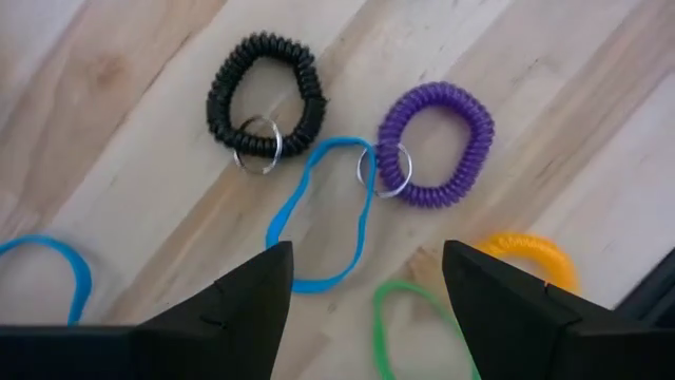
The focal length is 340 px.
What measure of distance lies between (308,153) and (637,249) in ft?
0.533

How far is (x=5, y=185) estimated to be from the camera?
14.4 cm

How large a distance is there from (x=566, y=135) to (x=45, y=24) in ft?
0.736

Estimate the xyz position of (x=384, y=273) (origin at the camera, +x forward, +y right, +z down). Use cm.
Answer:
(15.8, 2.0, 3.7)

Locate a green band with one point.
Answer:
(416, 316)

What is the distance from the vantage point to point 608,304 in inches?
6.50

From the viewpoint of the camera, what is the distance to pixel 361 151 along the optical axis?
149mm

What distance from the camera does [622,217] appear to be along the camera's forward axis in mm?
159

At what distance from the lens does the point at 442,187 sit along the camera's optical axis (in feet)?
0.491

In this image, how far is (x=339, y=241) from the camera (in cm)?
15.4

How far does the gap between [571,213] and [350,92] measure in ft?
0.381

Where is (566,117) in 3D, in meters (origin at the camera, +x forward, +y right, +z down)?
(0.151, 0.101, -0.034)

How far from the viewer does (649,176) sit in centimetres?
15.7

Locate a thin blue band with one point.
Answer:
[321, 215]

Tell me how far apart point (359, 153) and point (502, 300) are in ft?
0.291

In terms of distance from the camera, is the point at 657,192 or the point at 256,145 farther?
the point at 657,192

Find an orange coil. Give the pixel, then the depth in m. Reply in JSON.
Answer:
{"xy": [527, 254], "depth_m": 0.156}

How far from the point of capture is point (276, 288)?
8.5 cm
